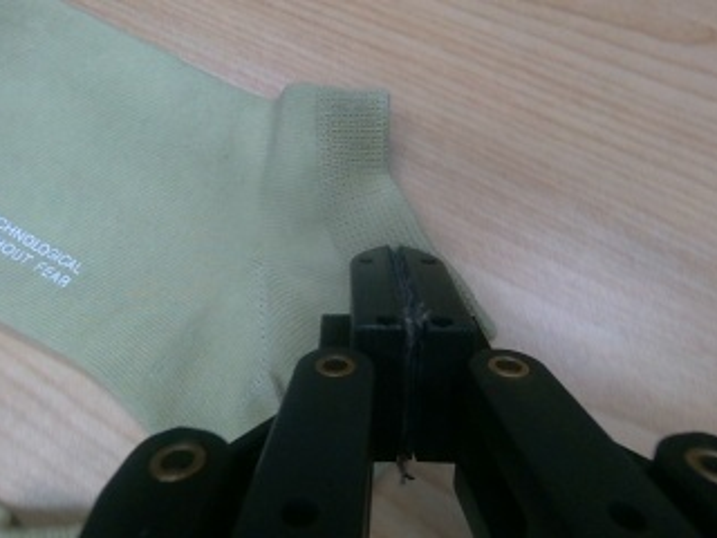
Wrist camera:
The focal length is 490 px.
(1) distance from camera to pixel column 124, row 326? (in millimeters) Tell me briefly.
Solution: Approximately 111 mm.
(2) How far is the ribbed cuff at column 352, row 124 from me, looking through this camera? (in millimeters) Answer in a sentence.
Solution: That's 121 mm.
(3) Work out which of the cloth at column 312, row 265 and pixel column 469, row 66 is closer to the camera. Tell me briefly.
Solution: The cloth at column 312, row 265, it seems.
